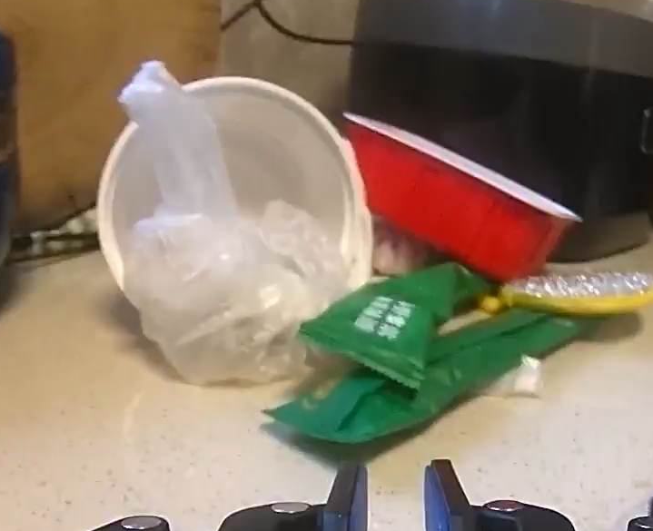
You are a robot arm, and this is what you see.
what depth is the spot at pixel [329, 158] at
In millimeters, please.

~384 millimeters

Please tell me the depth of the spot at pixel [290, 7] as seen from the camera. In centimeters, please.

~74.1 centimeters

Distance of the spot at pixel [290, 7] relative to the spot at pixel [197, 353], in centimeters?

~54.0 centimeters

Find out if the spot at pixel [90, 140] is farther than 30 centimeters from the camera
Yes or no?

Yes

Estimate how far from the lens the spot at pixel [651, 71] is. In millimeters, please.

~514 millimeters

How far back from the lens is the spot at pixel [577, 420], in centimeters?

~31.3 centimeters

